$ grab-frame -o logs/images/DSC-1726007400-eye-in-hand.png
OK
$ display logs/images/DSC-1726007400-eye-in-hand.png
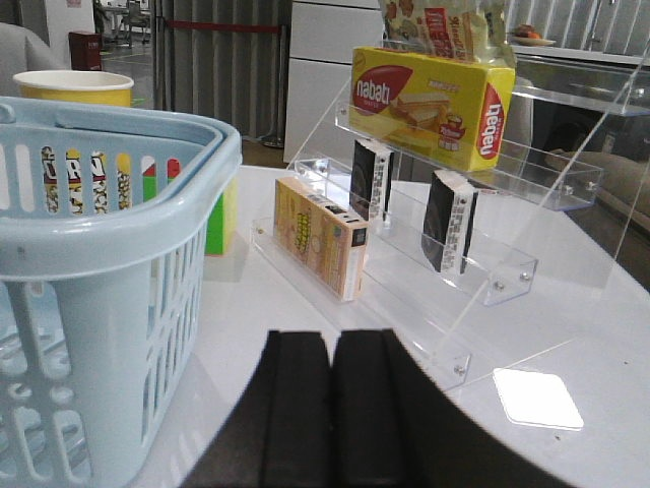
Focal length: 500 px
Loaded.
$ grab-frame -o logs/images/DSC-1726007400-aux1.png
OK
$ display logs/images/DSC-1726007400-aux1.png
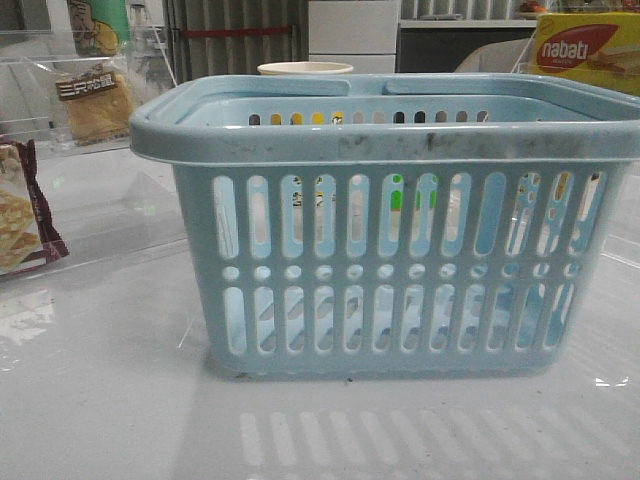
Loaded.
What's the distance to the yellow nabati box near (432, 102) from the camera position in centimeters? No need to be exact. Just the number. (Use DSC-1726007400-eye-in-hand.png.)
48
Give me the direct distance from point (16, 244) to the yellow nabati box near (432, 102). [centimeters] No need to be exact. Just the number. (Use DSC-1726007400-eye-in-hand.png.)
39
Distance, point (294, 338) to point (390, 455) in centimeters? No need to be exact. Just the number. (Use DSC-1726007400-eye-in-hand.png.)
4
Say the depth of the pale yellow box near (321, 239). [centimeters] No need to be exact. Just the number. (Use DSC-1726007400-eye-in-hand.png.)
51
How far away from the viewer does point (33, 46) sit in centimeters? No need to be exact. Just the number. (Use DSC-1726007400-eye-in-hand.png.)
156
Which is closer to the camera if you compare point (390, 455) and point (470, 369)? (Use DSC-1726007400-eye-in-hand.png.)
point (390, 455)
